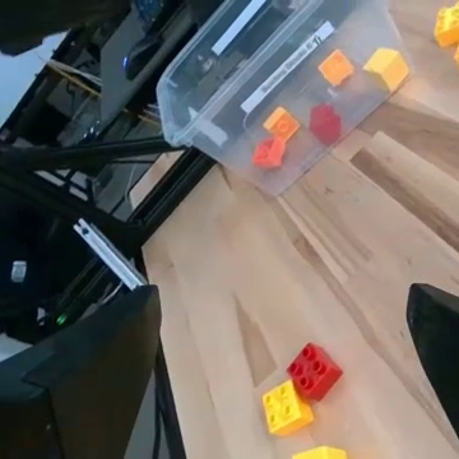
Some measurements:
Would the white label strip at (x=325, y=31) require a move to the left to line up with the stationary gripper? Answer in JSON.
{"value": true}
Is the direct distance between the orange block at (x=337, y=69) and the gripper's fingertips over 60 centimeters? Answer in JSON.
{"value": false}
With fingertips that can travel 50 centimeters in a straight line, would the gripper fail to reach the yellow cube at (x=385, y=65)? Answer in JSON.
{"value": false}
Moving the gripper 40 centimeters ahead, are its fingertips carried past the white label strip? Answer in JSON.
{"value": true}
